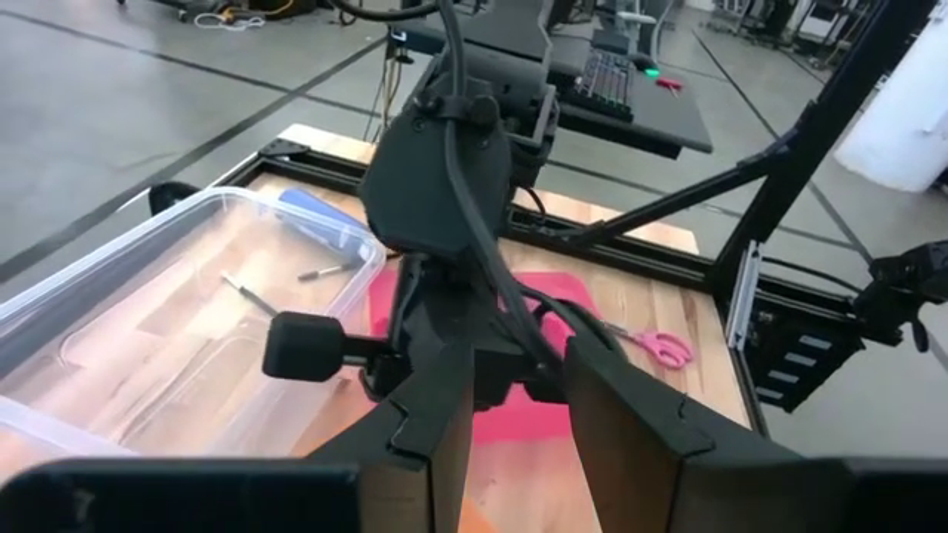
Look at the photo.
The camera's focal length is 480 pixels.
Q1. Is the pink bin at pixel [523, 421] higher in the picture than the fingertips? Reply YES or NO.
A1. NO

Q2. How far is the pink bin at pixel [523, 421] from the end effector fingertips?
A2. ~0.401 m

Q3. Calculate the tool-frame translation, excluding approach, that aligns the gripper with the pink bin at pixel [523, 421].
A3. right 0.035 m; down 0.253 m

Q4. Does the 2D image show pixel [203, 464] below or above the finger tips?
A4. below

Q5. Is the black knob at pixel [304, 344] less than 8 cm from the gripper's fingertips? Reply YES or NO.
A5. NO

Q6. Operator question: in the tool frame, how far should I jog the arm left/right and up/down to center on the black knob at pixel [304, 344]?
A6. left 0.099 m; down 0.064 m

